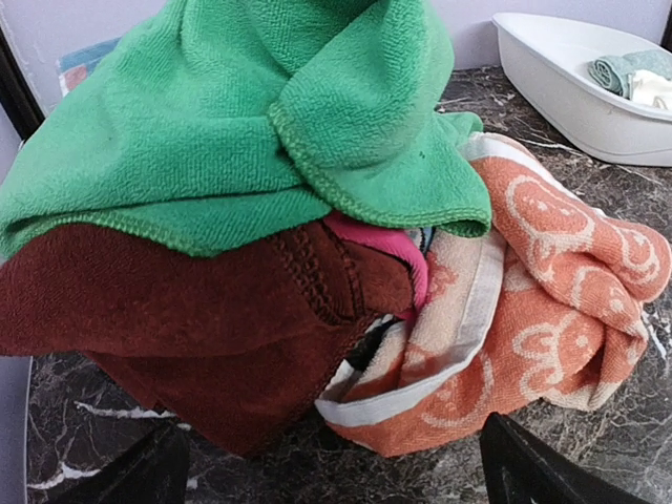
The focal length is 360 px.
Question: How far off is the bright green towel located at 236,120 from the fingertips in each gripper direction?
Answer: 1.1 in to the left, 3.3 in up and 1.5 in forward

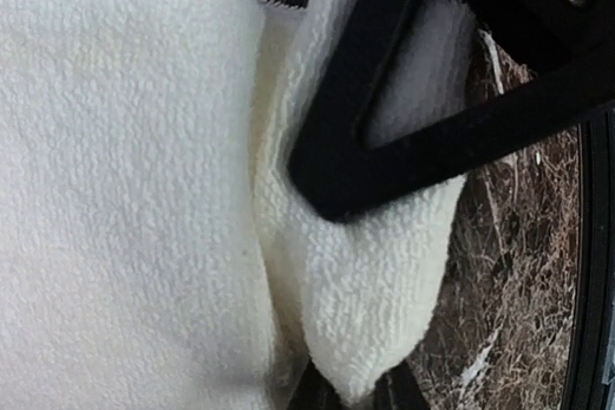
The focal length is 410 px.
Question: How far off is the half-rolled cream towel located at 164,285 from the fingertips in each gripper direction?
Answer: 1.6 in to the left, 1.2 in up and 0.2 in back

